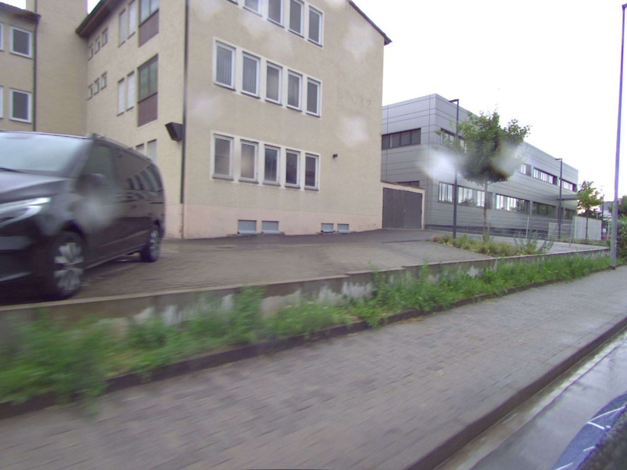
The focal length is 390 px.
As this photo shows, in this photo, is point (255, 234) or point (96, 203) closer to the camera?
point (96, 203)

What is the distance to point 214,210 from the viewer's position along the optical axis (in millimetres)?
14553

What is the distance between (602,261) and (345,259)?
38.3 ft

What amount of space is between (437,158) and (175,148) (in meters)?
21.7

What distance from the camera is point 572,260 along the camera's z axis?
39.2ft

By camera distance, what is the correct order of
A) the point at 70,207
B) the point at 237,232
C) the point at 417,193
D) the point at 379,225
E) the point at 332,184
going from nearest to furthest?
the point at 70,207
the point at 237,232
the point at 332,184
the point at 379,225
the point at 417,193

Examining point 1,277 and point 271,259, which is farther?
point 271,259

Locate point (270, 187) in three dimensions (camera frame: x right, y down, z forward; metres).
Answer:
(-1.84, -1.95, 16.57)

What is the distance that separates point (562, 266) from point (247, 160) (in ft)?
51.0

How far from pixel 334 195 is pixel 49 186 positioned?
16529 millimetres

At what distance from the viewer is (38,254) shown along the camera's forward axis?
3336 millimetres

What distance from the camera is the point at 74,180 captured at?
4032 mm

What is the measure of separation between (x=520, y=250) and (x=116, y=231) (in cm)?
1208

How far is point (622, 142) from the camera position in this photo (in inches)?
626

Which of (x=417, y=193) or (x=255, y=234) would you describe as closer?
(x=255, y=234)

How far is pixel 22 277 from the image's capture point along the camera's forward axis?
324 cm

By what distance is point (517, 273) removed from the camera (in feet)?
31.1

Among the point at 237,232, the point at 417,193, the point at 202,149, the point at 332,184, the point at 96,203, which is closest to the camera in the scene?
the point at 96,203

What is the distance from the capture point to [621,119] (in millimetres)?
15805

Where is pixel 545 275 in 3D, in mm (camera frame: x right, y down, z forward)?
(6012, 1021, 10558)

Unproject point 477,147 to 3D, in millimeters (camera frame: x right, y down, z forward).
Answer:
(5830, -2989, 14248)

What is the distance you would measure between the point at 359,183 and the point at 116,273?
660 inches

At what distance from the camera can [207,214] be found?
14.4m
